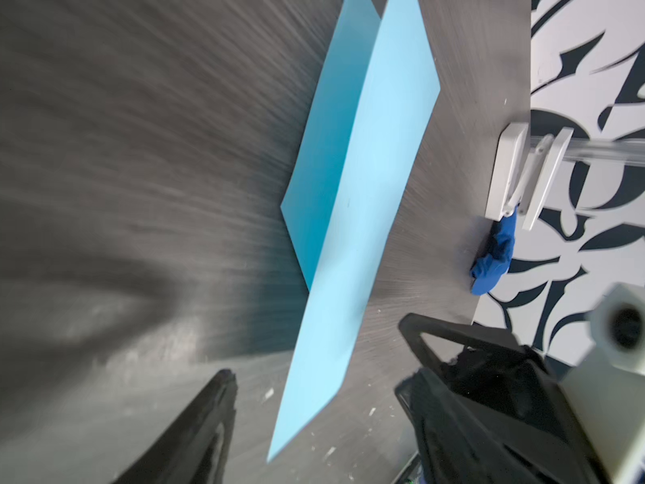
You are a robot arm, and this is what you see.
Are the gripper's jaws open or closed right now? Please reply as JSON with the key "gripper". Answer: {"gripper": "open"}
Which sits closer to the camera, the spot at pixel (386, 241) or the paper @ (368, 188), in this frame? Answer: paper @ (368, 188)
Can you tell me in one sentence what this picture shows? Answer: A robot gripper is near a folded light blue sheet on a dark, streaky grey surface, with a black-and-white patterned backdrop and some white and dark blue items off to the right.
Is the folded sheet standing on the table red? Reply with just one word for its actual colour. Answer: Blue
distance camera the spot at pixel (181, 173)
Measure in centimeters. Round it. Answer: 9
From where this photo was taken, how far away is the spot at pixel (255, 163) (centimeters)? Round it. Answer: 11
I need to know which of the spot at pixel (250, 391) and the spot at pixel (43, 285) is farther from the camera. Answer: spot at pixel (250, 391)
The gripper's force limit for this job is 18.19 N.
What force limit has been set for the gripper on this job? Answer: The gripper's force limit is 18.19 N.
